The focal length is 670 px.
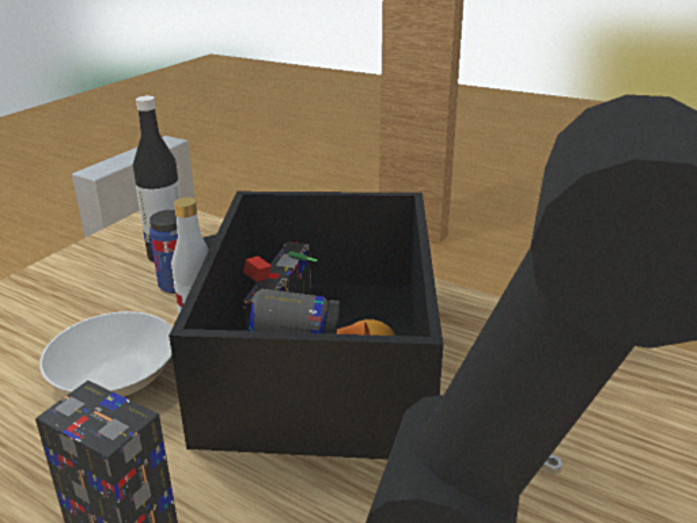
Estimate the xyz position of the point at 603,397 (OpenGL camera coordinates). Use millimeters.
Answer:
(331, -177, -910)

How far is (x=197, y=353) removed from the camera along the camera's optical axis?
0.746 meters

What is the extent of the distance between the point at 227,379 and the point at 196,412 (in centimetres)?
6.6

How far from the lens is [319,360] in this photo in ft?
2.437

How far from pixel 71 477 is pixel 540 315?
1.583ft

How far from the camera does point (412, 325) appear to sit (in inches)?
41.13

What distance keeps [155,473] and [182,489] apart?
5.04 inches

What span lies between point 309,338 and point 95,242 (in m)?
0.733

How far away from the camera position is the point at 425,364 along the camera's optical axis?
73.9 cm

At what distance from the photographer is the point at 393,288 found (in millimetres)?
1137

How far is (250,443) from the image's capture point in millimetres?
809

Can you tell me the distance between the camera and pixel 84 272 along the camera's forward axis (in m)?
1.191

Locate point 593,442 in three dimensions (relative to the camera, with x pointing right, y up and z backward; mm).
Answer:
(292, -217, -840)

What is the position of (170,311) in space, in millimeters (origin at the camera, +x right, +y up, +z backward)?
(-291, -82, -1080)

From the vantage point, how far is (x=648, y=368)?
3.157 ft

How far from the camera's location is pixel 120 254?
1.248 meters

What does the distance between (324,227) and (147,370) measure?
1.173 feet
